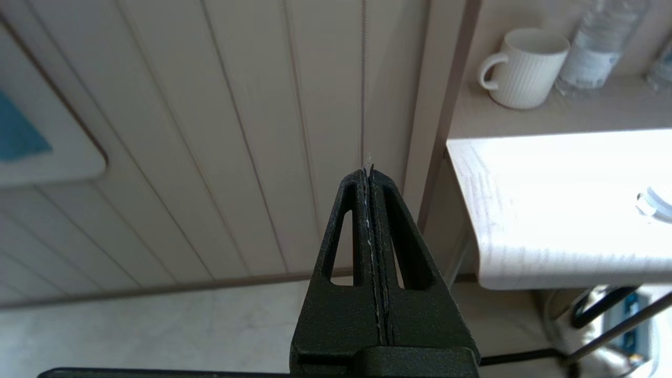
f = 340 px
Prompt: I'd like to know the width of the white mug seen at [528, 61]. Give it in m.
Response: About 0.096 m

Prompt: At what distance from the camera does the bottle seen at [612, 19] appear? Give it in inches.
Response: About 19.7 in

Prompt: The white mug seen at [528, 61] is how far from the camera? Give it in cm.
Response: About 49.8 cm

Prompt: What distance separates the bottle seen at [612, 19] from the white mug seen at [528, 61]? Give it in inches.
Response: About 5.5 in

